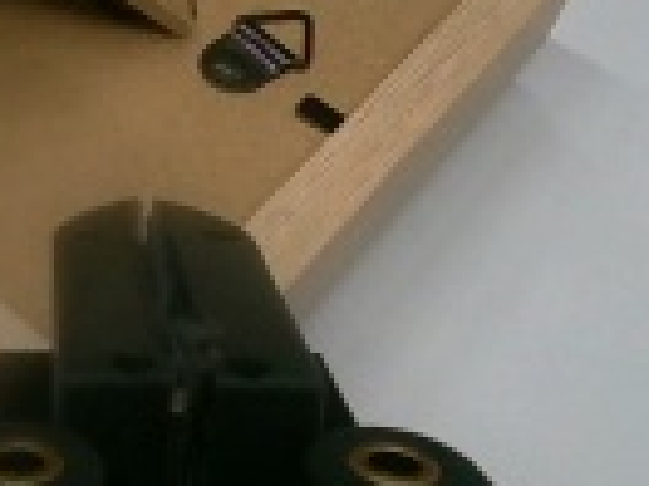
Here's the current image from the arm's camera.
Can you see whether the spot at (469, 257) or the spot at (135, 169) is farther from the camera?
a. the spot at (135, 169)
b. the spot at (469, 257)
Answer: b
Roughly how far is the spot at (459, 473) from the spot at (366, 267) in the actual scene?
a. 164 millimeters
b. 92 millimeters
Answer: b
What is the Euclidean distance between the spot at (110, 444) and the spot at (135, 169)?
a. 63 millimeters
b. 29 millimeters
Answer: a
Figure out whether the spot at (366, 267) or the spot at (351, 463) is nearer the camera.
a. the spot at (366, 267)
b. the spot at (351, 463)
Answer: b
I need to know which is nearer the camera, the spot at (459, 473) or the spot at (587, 311).
a. the spot at (587, 311)
b. the spot at (459, 473)
Answer: b
